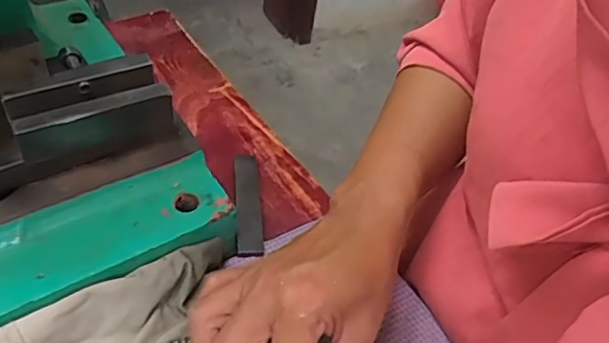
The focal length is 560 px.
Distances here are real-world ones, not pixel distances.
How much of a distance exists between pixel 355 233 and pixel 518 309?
0.091 metres

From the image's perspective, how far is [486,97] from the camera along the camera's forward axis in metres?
0.289

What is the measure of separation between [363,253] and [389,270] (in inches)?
0.75

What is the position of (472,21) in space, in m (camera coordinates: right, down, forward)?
(0.106, -0.095, 0.354)

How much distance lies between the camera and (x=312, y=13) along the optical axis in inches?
72.39

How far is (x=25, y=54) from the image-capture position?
29.9 cm

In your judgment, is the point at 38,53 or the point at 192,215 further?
the point at 192,215

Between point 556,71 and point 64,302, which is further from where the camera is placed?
point 64,302

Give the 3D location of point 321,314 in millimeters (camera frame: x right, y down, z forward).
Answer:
(8, 70, 273)

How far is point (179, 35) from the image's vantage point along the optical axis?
1.810 feet

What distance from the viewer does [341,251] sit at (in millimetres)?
296

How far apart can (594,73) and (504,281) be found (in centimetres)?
12.7

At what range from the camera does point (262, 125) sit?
488 millimetres

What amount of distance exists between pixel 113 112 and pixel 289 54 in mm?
1575

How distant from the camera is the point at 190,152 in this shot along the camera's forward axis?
1.169 ft

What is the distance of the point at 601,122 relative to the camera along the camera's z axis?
19.9cm

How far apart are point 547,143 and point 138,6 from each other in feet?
6.822

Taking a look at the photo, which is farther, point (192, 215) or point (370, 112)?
point (370, 112)

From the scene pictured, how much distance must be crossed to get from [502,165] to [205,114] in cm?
28.2

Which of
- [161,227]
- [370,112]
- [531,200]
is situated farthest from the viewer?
[370,112]

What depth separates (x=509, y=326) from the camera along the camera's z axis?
0.283m

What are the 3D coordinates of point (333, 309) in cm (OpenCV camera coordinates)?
(1.4, 6.8, 27.5)

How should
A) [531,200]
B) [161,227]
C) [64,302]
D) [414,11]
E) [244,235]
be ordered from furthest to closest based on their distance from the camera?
[414,11] → [244,235] → [161,227] → [64,302] → [531,200]
